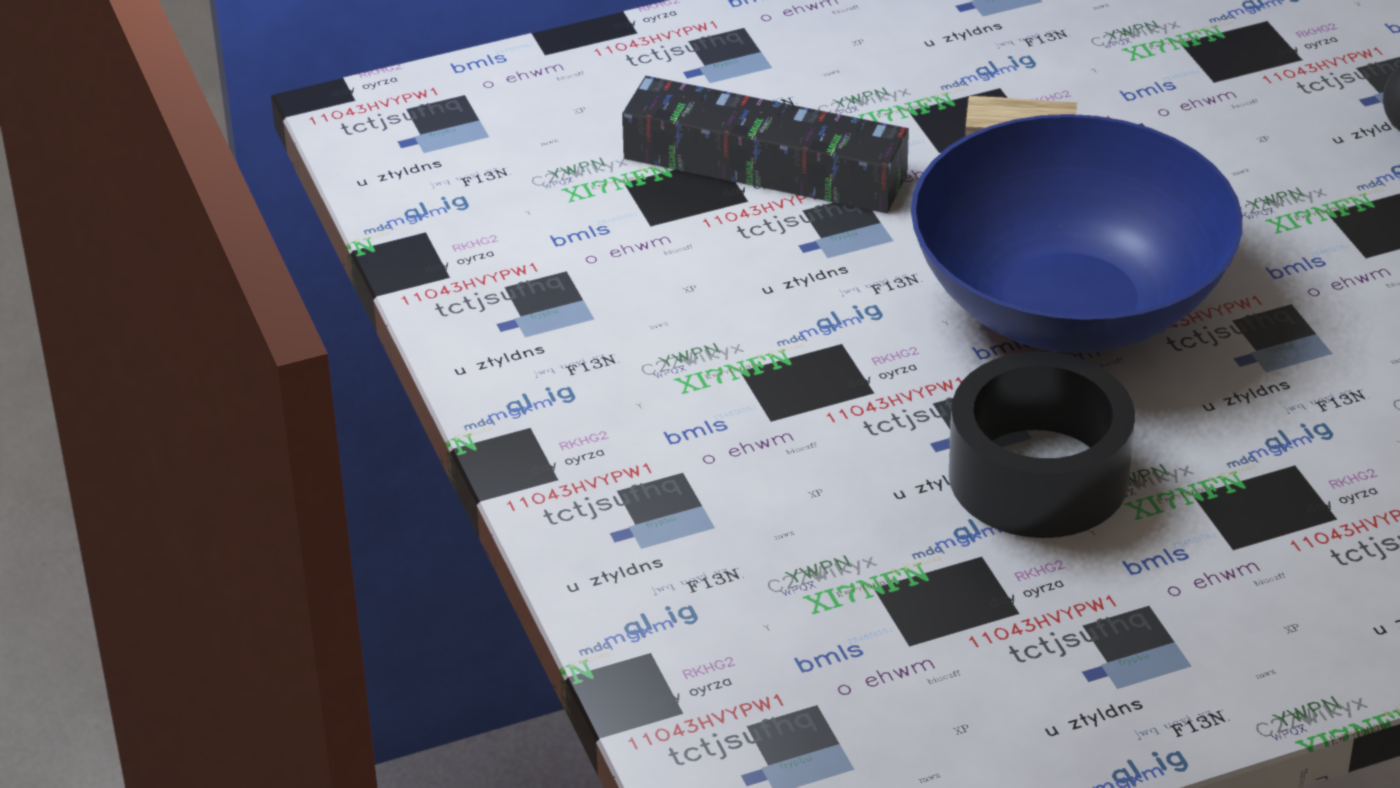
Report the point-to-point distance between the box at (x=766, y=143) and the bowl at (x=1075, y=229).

0.6 ft.

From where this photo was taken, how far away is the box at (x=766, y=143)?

6.7 ft.

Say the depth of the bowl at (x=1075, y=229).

6.7 ft.

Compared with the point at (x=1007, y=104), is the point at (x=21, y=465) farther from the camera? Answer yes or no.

Yes.

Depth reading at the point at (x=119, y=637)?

7.3 ft.

